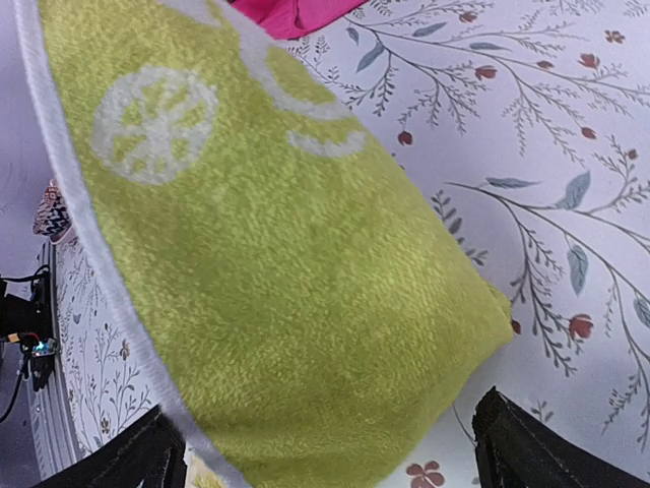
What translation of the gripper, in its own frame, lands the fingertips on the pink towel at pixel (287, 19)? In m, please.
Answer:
Left by 0.044 m, up by 0.172 m and forward by 0.352 m.
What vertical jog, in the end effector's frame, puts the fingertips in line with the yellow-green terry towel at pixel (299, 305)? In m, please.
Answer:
Up by 0.038 m.
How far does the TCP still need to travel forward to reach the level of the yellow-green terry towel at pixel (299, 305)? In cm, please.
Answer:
0.6 cm.
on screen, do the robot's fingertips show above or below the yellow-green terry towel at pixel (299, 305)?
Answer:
Below.
